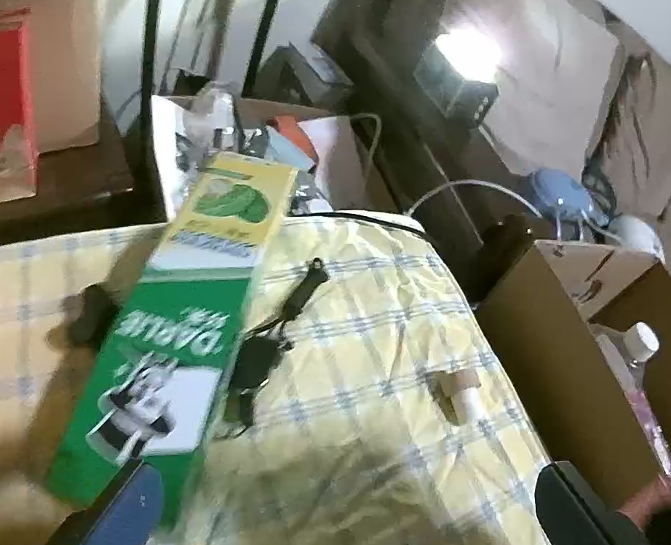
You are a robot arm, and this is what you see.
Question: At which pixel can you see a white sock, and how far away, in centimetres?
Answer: I can't see the white sock here.

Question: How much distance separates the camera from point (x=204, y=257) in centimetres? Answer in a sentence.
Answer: From where the picture was taken, point (x=204, y=257) is about 21.6 centimeters away.

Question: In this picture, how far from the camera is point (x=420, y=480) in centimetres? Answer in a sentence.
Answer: In this image, the depth of point (x=420, y=480) is roughly 22.0 centimeters.

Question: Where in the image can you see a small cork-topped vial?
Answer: (x=461, y=389)

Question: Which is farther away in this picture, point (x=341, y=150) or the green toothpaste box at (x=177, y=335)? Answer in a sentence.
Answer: Of point (x=341, y=150) and the green toothpaste box at (x=177, y=335), the more remote from the camera is point (x=341, y=150).

